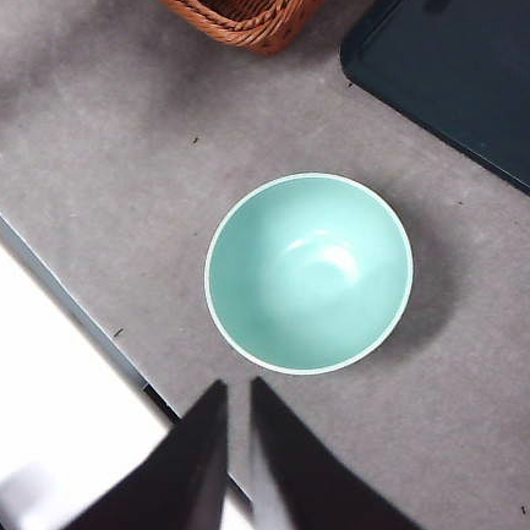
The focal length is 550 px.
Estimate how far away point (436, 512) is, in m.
0.31
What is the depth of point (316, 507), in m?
0.07
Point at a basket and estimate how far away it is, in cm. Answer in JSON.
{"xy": [230, 4], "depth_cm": 44.5}
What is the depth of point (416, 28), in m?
0.40
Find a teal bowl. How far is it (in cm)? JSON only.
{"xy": [309, 269], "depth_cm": 37.1}
